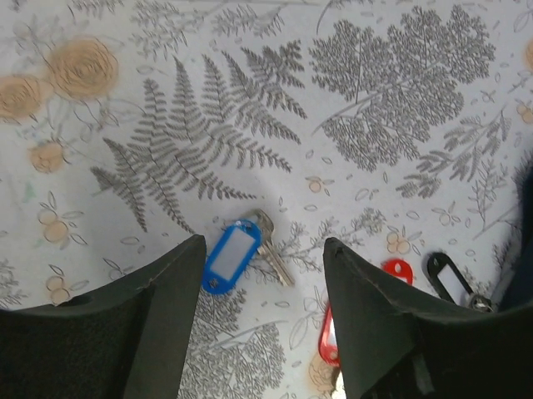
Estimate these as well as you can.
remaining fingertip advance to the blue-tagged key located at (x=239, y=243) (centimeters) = 2.6
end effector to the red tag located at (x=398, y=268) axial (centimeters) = 2.1
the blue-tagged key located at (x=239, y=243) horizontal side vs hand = left
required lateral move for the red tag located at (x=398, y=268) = right
